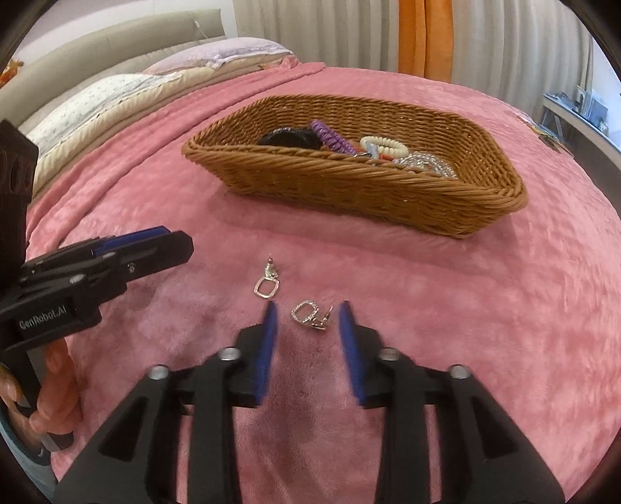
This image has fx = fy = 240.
[INFO] the spot at column 415, row 134 depth value: 24.4 cm
[INFO] the spot at column 394, row 135 distance to camera: 25.4 cm
[INFO] depth to the spot at column 273, row 128: 29.2 cm
[INFO] the spot at column 308, row 457 distance from the spot at column 216, row 119: 55.2 cm
[INFO] distance from camera to the spot at column 242, row 332: 9.4 cm
